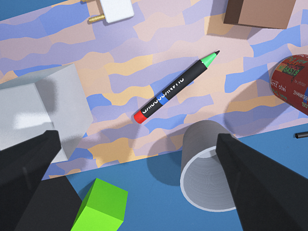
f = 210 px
**Question:** Is the separation between the block @ (101, 208) and the camera under 37 centimeters?
**Answer:** yes

**Question:** What's the distance to the cup @ (205, 169) from the camera position?
**Answer:** 26.4 centimeters

**Question:** Depth estimate for the box @ (44, 108), please.
**Answer:** 16.5 centimeters

**Question:** Which sits in front relative to the camera, the marker @ (174, 88) or the spot at pixel (41, 96)?
**Answer:** the spot at pixel (41, 96)

**Question:** Find the distance between the plug @ (114, 11) and the camera.
**Answer:** 20.3 centimeters

**Question:** How far off is the cube @ (259, 13) from whoever took this picture?
**Answer:** 17.7 centimeters

